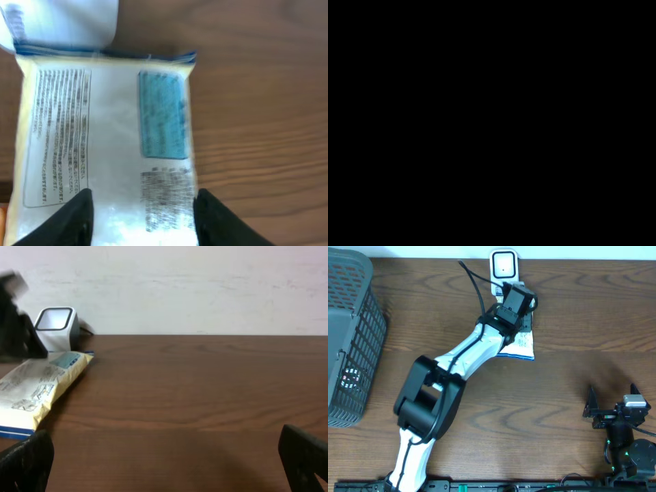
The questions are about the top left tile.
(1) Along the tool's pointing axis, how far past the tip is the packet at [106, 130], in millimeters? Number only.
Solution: 49
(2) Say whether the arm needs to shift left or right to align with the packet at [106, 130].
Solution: left
